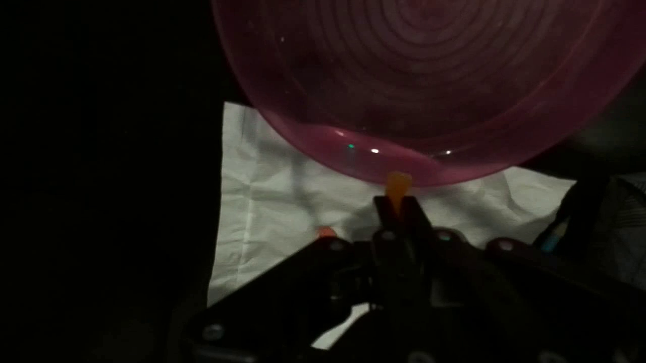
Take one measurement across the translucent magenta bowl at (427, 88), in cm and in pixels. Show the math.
Physical size ≈ 17.2 cm
Edge pixels: (247, 93), (616, 93)
Size in pixels = 616 − 247 = 369 px
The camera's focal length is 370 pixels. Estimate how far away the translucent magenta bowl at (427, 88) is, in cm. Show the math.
Depth = focal length × physical size ÷ size in pixels = 370 × 17.2 ÷ 369 = 17.2 cm
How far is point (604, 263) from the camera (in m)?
0.228
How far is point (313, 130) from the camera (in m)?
0.194
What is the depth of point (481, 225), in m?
0.241
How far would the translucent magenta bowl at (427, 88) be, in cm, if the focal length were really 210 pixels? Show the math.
Depth = focal length × physical size ÷ size in pixels = 210 × 17.2 ÷ 369 = 9.8 cm
